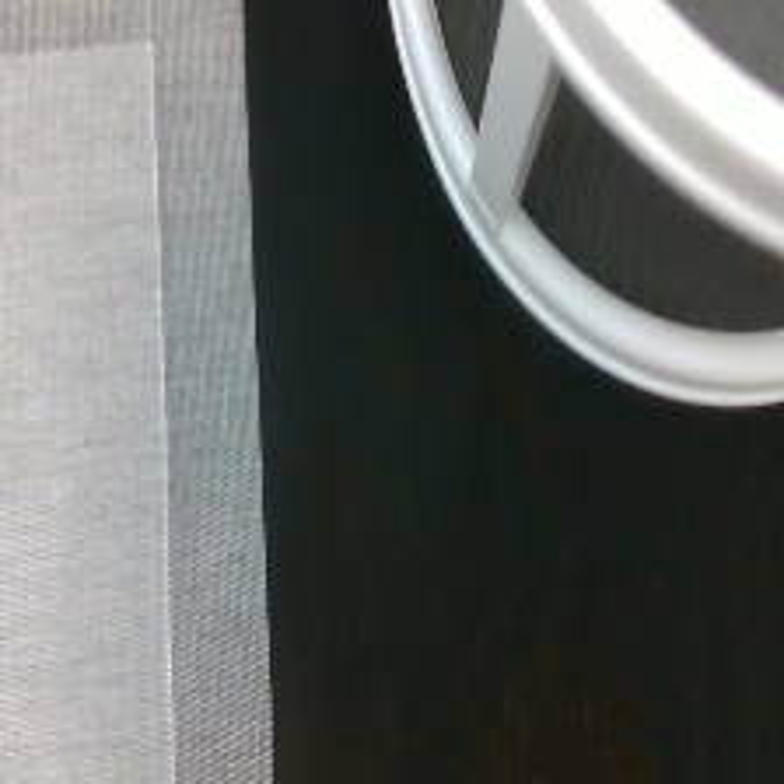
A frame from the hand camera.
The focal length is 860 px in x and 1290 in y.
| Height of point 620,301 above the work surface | 1.9 cm |
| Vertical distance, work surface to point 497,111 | 9.5 cm |
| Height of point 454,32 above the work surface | 1.8 cm |
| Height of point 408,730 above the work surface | 0.0 cm |
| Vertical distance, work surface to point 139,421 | 0.0 cm |
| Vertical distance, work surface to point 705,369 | 1.9 cm |
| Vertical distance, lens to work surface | 38.1 cm |
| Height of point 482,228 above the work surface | 1.7 cm |
